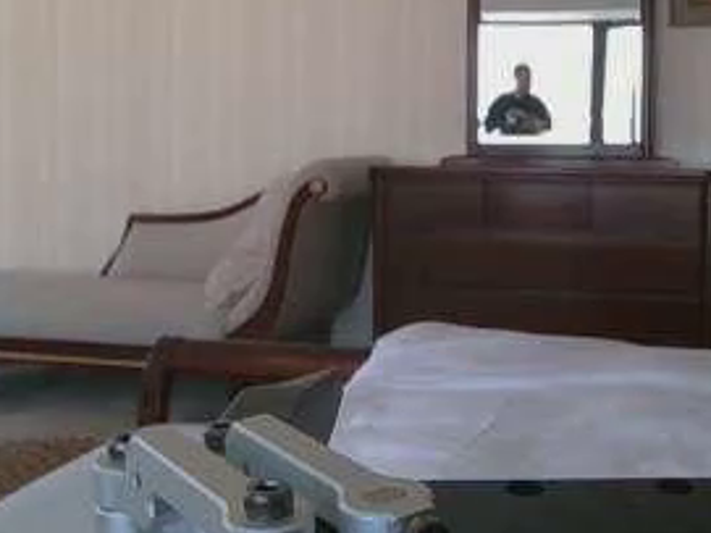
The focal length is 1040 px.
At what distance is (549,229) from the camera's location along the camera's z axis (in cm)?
332.3

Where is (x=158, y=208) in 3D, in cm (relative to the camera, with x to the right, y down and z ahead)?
(-77.1, -24.3, 431.6)

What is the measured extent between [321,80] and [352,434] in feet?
9.167

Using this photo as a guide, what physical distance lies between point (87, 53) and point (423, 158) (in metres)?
1.470

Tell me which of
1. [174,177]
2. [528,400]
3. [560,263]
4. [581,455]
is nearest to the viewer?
[581,455]

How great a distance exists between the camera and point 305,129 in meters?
4.064

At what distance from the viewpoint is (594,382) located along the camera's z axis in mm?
1540

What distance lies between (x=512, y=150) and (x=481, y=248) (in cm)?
52.5

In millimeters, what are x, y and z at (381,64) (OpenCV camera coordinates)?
(103, -773, 3924)

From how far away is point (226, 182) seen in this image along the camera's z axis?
4204 millimetres

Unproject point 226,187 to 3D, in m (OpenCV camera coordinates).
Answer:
(-0.494, -0.320, 4.207)

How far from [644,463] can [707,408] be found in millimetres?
248

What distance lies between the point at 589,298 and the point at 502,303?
0.944 feet

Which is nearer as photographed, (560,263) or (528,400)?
(528,400)

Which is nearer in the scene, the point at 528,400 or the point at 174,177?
the point at 528,400

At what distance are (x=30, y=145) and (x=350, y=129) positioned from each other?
1.386 meters

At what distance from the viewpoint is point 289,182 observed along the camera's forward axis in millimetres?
3411

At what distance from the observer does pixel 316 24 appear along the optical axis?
13.092 ft

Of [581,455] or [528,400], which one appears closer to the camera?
[581,455]

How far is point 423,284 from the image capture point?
350.0cm

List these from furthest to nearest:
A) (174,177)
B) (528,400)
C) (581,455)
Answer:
(174,177) > (528,400) > (581,455)

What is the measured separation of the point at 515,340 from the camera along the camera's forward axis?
181.6 centimetres

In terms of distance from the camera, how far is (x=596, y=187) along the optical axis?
128.13 inches
